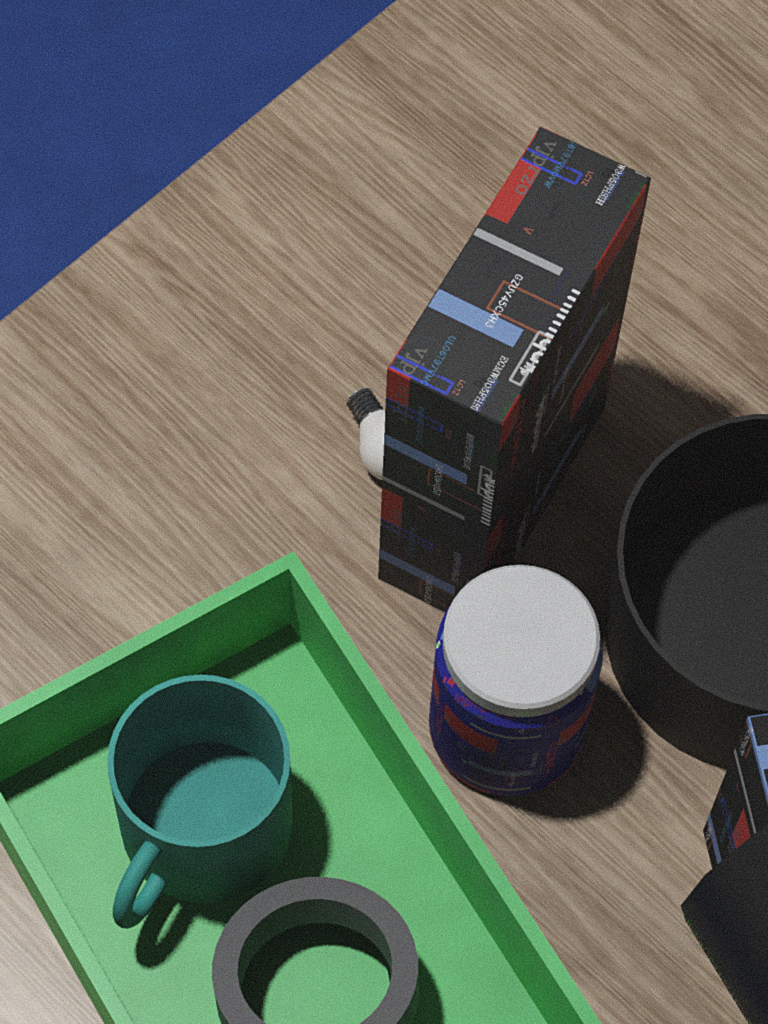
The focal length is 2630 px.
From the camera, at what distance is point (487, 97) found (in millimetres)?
1586

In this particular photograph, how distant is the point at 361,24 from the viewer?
237.1cm

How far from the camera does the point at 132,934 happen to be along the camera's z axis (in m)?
1.35

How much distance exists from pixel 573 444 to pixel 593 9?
12.61 inches

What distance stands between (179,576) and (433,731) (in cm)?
17.1

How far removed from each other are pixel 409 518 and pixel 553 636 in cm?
11.0

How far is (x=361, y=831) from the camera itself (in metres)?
1.38

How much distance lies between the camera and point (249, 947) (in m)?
1.31

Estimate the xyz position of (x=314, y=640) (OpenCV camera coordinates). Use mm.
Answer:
(-37, 68, 1394)

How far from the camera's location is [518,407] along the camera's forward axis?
4.058 ft

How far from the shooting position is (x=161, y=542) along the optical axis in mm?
1452

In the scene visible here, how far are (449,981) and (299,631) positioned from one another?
0.21m

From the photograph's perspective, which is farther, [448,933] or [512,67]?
[512,67]

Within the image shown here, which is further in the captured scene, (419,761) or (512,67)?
(512,67)

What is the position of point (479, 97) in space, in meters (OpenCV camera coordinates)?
(0.058, -0.250, 1.586)

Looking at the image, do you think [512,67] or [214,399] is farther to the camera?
[512,67]

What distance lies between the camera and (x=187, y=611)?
1.35 meters
